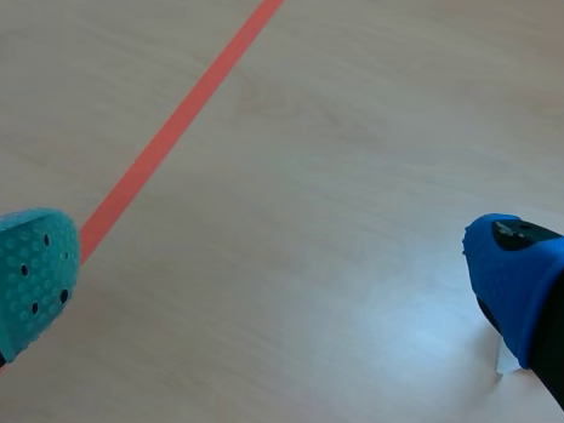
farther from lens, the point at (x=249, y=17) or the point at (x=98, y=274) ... point at (x=249, y=17)
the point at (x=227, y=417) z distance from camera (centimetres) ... 30.8
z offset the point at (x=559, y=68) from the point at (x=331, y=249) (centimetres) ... 10.0
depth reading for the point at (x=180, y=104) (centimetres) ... 44.6
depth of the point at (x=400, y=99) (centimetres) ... 44.8
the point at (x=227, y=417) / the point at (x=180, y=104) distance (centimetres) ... 27.6
